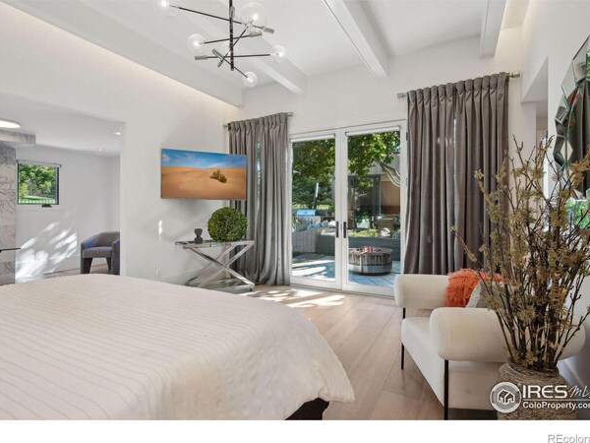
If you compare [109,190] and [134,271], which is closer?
[134,271]

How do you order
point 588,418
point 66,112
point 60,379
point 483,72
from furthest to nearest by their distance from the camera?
point 66,112 > point 483,72 > point 588,418 > point 60,379

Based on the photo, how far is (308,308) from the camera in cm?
357

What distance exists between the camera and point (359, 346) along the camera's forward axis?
2.56 m

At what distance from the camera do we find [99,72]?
337 cm

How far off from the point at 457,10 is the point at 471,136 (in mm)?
1201

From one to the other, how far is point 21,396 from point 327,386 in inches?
39.9

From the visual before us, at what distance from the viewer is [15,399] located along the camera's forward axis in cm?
72

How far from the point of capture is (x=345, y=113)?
4170mm

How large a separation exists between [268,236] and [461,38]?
3.34 meters

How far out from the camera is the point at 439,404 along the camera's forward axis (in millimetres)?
1749

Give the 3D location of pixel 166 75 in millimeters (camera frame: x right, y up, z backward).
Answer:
(-1540, 1753, -3812)

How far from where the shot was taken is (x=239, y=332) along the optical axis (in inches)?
44.9

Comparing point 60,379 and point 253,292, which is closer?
point 60,379

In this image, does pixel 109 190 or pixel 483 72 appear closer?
pixel 483 72

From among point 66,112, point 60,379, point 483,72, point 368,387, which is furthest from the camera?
point 66,112

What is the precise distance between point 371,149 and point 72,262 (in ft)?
20.6

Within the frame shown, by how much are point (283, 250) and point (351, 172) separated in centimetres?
146

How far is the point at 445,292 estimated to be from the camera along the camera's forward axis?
2.14m

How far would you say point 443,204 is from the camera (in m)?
3.48

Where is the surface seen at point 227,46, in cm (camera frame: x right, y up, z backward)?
(-54, 140, -254)

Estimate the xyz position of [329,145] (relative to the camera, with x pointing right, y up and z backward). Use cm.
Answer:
(49, 106, -442)

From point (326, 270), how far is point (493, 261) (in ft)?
10.7
